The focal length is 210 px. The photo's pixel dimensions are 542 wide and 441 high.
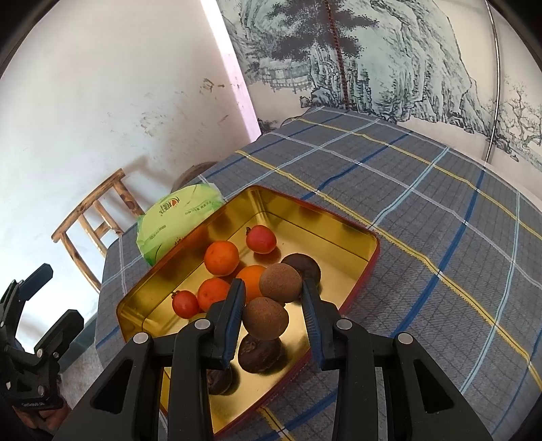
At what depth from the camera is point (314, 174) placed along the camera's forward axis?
1.097 feet

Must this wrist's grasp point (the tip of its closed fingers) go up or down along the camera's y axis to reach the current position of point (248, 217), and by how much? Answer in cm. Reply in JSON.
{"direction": "up", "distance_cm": 5.3}

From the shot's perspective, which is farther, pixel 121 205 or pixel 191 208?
pixel 121 205

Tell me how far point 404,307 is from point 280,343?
0.405 ft

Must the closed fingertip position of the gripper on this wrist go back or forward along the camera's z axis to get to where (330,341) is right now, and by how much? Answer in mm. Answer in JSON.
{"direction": "back", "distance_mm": 59}

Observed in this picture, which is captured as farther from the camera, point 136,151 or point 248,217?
point 136,151

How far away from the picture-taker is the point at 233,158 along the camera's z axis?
0.448m

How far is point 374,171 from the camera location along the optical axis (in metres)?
0.310

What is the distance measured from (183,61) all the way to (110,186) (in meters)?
0.617

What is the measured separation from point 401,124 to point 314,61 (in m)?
0.354

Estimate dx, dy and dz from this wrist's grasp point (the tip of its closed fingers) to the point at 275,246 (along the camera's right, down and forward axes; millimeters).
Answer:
(4, -17, 124)

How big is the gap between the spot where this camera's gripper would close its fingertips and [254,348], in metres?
0.063

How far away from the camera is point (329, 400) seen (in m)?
0.126

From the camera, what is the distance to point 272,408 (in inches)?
5.15

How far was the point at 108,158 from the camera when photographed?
0.635 metres

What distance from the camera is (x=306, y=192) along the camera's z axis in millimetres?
308

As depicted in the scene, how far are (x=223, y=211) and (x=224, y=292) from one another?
10.2 centimetres

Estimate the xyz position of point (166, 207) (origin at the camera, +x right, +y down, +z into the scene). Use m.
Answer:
(-0.141, -0.031, 0.253)

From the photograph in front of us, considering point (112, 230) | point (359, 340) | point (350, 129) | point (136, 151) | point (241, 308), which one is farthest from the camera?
point (136, 151)

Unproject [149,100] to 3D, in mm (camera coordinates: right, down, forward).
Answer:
(-513, -543, 638)

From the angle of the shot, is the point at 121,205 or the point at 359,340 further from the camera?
the point at 121,205

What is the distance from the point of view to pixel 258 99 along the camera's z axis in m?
0.831

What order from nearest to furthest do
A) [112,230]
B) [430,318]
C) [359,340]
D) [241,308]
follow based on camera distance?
[359,340]
[241,308]
[430,318]
[112,230]

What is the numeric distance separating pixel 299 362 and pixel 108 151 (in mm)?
954

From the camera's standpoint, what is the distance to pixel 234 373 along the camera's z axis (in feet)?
0.522

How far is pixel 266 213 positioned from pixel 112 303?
28.6cm

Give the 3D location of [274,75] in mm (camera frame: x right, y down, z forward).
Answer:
(12, -614, 668)
